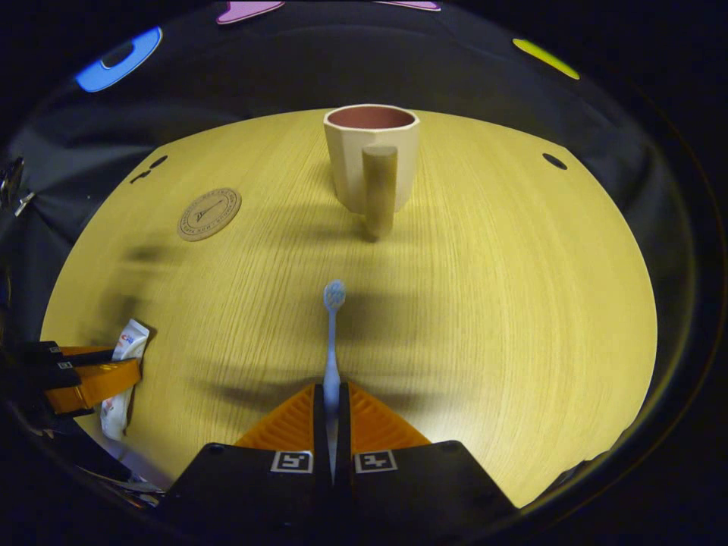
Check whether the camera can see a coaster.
Yes

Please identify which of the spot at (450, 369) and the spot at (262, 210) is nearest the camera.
The spot at (450, 369)

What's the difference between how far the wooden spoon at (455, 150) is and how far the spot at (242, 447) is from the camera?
This photo doesn't show any wooden spoon.

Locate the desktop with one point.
(510, 304)

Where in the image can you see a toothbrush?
(333, 340)

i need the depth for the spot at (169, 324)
0.171 m

